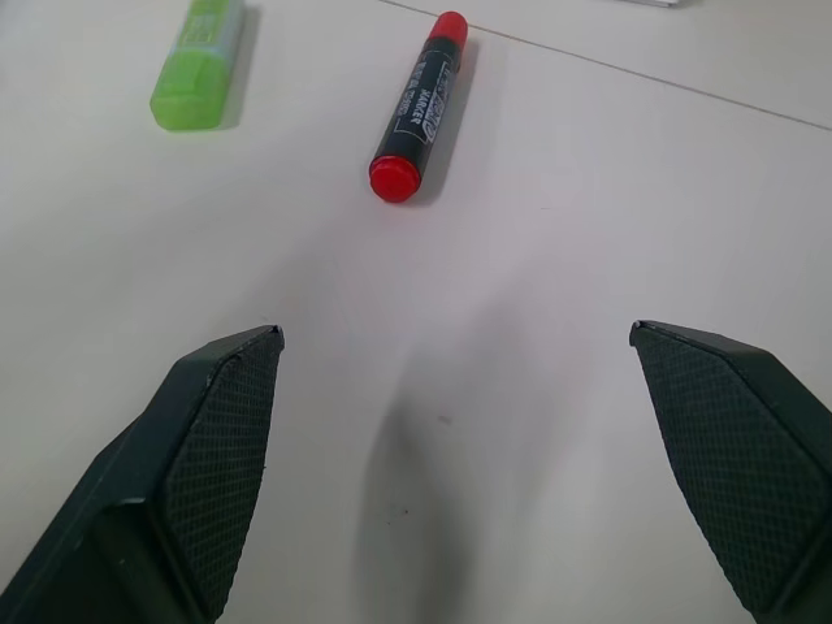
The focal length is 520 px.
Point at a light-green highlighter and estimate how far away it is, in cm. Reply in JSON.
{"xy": [195, 78], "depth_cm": 21.2}
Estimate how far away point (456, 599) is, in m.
0.111
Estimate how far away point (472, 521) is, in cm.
12.1
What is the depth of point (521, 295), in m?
0.159
